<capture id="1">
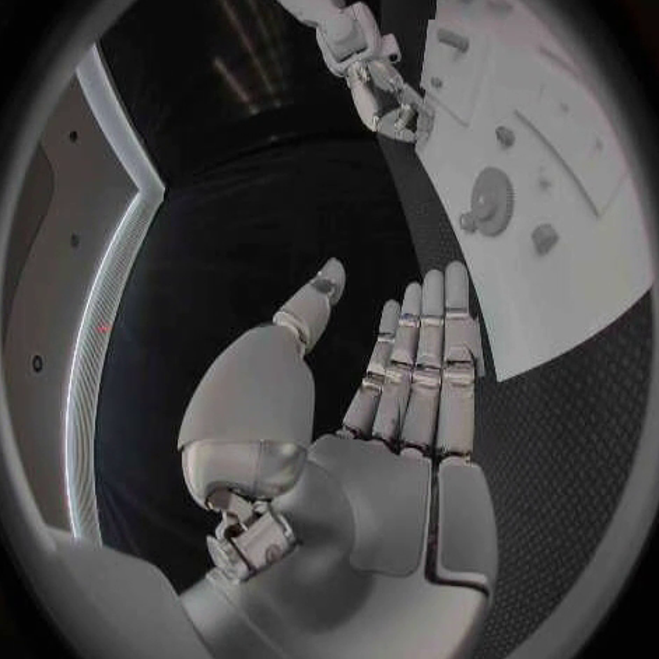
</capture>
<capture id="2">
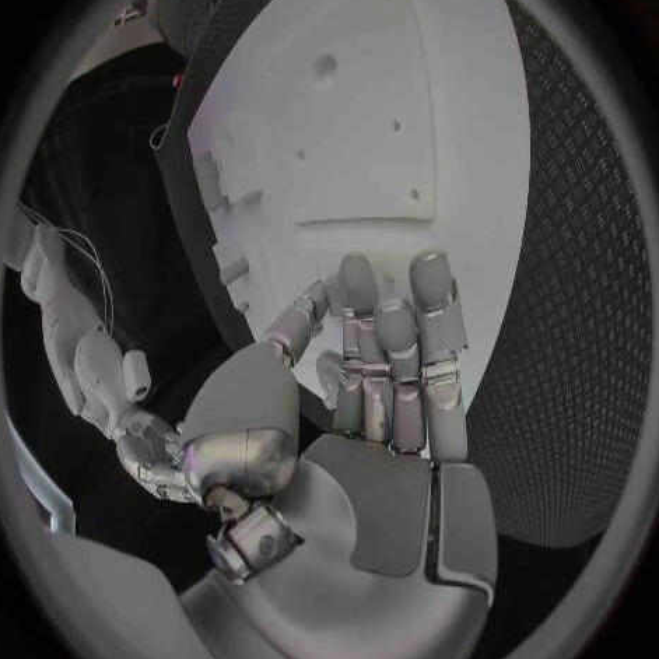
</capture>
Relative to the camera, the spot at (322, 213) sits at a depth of 12.6 centimetres.
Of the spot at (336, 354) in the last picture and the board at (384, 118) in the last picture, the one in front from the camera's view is the board at (384, 118) in the last picture.
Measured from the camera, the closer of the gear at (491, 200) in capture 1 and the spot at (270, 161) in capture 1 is the gear at (491, 200) in capture 1.
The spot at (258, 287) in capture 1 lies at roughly 82.8 centimetres from the camera.
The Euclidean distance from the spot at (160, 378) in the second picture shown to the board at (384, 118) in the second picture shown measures 199.9 centimetres.
